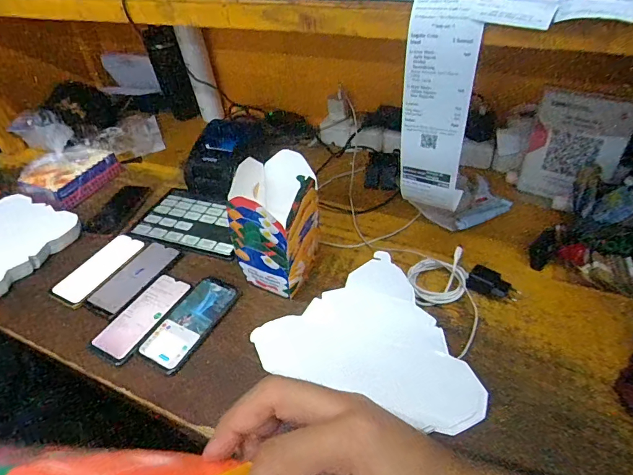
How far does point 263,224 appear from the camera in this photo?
54.4 cm

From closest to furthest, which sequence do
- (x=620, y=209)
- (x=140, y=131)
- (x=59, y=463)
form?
(x=59, y=463), (x=620, y=209), (x=140, y=131)

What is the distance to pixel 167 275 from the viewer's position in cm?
70.9

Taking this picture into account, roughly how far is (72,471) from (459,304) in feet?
1.777

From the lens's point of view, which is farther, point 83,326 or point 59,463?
point 83,326

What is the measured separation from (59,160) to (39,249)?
25.2 centimetres

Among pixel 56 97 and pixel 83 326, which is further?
pixel 56 97

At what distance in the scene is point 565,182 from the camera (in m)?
0.747

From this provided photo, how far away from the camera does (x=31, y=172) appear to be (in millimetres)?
895

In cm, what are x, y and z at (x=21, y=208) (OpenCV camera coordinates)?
(-62.9, -6.2, 86.3)

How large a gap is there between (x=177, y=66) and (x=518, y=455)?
42.70 inches

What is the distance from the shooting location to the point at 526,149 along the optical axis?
765 mm

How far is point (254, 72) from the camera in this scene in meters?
1.038

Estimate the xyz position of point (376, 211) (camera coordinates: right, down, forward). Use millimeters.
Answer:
(123, -54, 826)

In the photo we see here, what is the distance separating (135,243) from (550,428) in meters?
0.729

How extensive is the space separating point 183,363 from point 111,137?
0.715m

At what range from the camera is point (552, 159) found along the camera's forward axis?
2.444 ft

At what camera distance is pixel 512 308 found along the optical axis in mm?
615

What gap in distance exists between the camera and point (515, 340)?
1.898ft

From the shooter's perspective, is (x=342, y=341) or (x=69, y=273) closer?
(x=342, y=341)

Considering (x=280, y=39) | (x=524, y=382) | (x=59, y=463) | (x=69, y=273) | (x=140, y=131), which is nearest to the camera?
(x=59, y=463)

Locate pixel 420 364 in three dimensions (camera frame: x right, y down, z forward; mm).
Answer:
(140, 170, 541)

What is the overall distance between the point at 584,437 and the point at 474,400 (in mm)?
127
